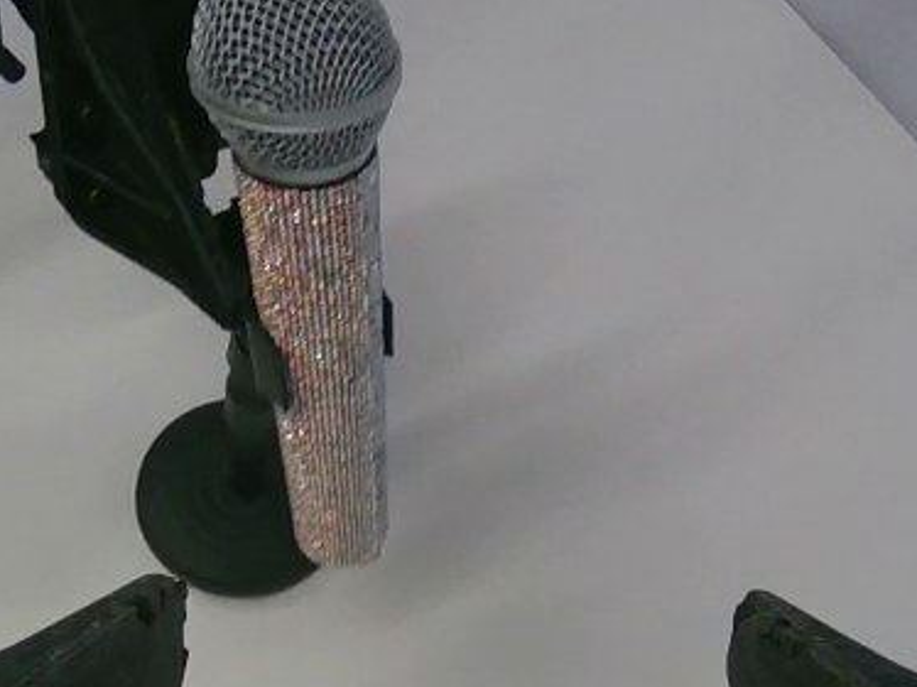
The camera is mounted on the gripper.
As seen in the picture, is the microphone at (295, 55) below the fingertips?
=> no
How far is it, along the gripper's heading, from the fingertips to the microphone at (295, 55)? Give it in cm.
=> 13.0 cm
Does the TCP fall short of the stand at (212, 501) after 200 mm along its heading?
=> yes
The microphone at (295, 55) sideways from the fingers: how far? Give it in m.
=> left 0.037 m
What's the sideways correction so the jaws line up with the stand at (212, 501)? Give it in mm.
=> left 134 mm
